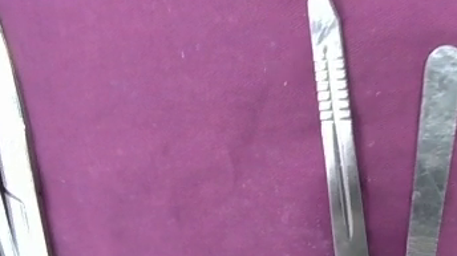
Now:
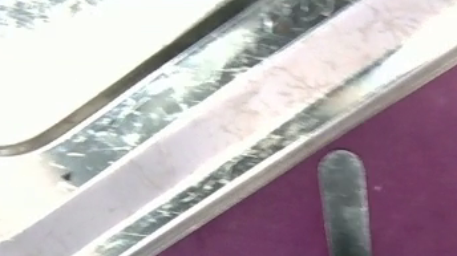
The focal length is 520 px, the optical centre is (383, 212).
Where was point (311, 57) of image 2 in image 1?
out of view
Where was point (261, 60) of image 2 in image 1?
out of view
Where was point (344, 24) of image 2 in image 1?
out of view
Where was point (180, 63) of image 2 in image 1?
out of view
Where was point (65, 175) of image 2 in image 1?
out of view
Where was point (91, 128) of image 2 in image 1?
out of view
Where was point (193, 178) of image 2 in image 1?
out of view
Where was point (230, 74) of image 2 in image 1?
out of view
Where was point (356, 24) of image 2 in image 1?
out of view
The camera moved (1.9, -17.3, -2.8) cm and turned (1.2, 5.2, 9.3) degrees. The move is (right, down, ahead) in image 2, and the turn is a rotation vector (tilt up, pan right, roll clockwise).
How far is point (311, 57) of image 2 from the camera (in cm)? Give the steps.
In image 1: out of view, so can't triangulate
Depth: about 12.3 cm
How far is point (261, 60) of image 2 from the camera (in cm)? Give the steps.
In image 1: out of view, so can't triangulate
Depth: about 12.3 cm
